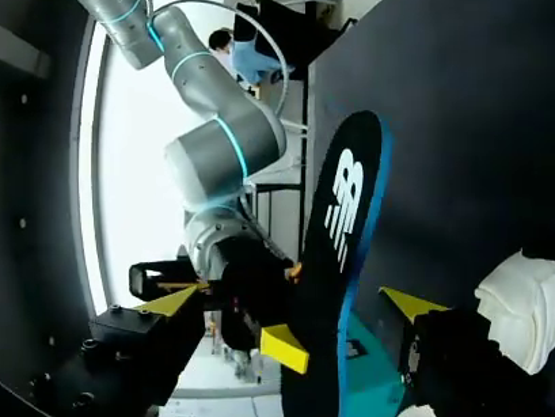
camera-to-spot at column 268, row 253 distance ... 0.31 meters
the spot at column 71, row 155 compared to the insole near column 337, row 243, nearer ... the insole near column 337, row 243
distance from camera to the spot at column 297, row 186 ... 3.13 meters
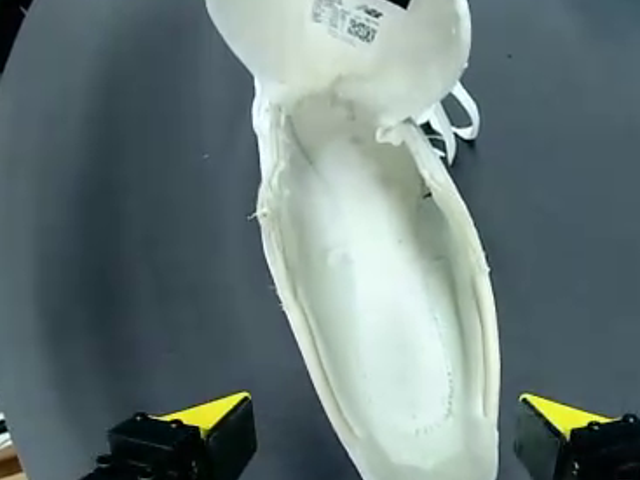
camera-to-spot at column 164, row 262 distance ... 0.24 meters
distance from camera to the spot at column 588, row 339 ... 0.18 meters
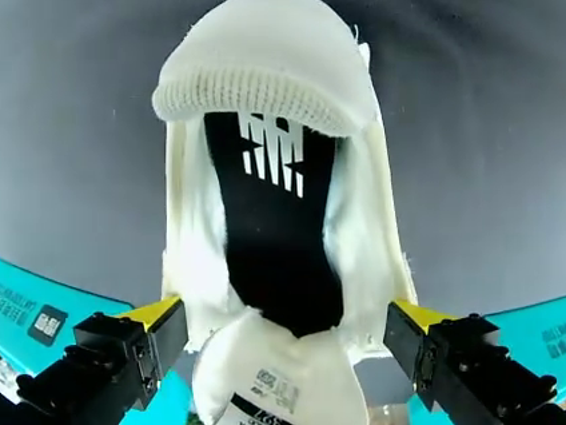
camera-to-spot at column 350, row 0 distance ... 0.12 meters
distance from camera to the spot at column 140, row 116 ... 0.17 meters
